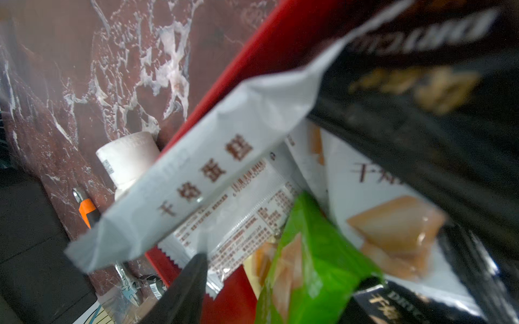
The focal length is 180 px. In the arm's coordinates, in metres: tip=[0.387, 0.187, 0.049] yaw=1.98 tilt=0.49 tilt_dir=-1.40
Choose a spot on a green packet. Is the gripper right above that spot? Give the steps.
Green packet: at (315, 266)
Spot straight below the gripper: (266, 245)
Error right in the picture ≈ 0.030 m
Error up in the picture ≈ 0.034 m (measured parallel to the ground, though from here the point appears below the landing spot)
Picture right, in the arm's axes = (cos(yaw), sin(yaw)) = (cos(1.98), sin(1.98)) = (-0.398, 0.917)
Picture up, in the arm's axes = (-sin(yaw), cos(yaw)) = (-0.917, -0.398)
Move = error right * picture right + error up * picture up = 0.030 * (-0.398, 0.917) + 0.034 * (-0.917, -0.398) = (-0.043, 0.014) m
Goal = tip + move = (0.387, 0.187) + (-0.043, 0.014) = (0.344, 0.201) m
Distance to move = sqrt((-0.043)^2 + 0.014^2) = 0.045 m
Lined up (within 0.02 m)? 0.045 >= 0.02, so no
